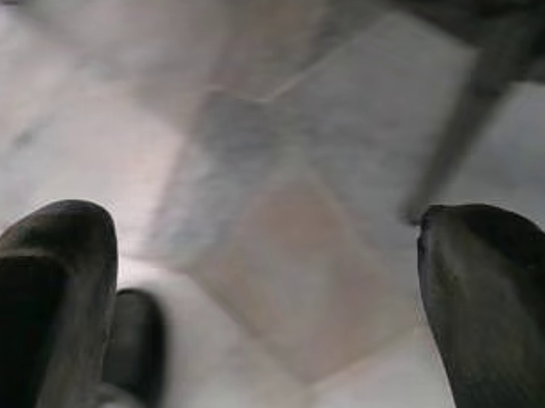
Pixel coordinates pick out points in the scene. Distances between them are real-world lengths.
how far is it the spot at [184, 75] to the spot at [101, 94]
No need to be exact.
Approximately 80 millimeters.

At what distance from the camera does the spot at [276, 147] appear? No need to be exact.
Approximately 667 millimeters.

Estimate the real-world distance between the spot at [276, 147] and the spot at [156, 216]. No need to be exact.
Approximately 129 millimeters.

